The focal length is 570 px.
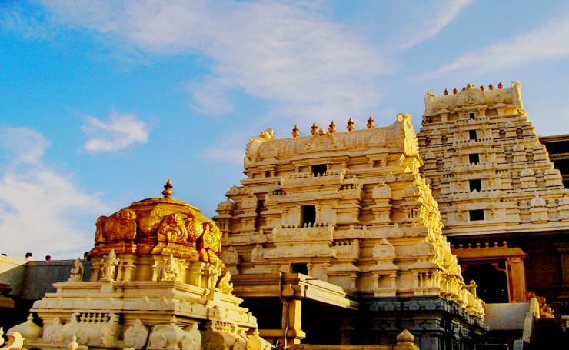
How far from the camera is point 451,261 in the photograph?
97.0ft

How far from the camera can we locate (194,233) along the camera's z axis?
16250mm

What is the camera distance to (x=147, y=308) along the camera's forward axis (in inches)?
542

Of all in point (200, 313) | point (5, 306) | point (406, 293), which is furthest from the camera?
point (406, 293)

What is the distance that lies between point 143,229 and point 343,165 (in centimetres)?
1644

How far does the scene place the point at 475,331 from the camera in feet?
102

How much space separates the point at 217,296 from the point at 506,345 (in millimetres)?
19010

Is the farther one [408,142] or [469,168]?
[469,168]

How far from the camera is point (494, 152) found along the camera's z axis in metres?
41.9

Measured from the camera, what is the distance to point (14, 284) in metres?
21.8

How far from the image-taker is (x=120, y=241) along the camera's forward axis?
51.2 feet

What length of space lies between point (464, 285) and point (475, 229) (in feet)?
31.2

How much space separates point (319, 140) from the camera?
31594mm

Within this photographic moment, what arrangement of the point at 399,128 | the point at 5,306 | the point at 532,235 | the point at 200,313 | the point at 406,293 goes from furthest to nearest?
1. the point at 532,235
2. the point at 399,128
3. the point at 406,293
4. the point at 5,306
5. the point at 200,313

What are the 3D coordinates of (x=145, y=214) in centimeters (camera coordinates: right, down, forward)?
(-391, 111, 1597)

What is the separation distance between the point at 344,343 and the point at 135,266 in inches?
484

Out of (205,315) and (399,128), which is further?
(399,128)

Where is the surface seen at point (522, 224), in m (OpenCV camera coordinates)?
(15.73, 3.25, 37.44)

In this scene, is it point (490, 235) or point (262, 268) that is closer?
point (262, 268)

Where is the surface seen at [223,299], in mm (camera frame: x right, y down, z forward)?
(-1715, 3494, 15891)

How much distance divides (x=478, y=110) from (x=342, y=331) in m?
26.5

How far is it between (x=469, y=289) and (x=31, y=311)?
2501 centimetres

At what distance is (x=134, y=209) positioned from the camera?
53.9 ft
